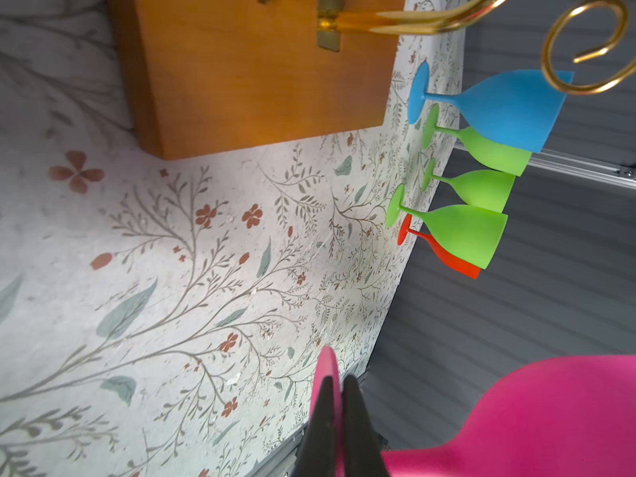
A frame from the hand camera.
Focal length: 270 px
Query: From the camera's point of view, is pixel (433, 24) or pixel (55, 153) farther away?
Result: Pixel (433, 24), I'd say.
Query: 5 centimeters — is pixel (196, 126) closer than that to the camera? Yes or no?
Result: no
Query: Estimate the camera's range to pixel (544, 183). Use centimeters.
Result: About 71.3 centimeters from the camera.
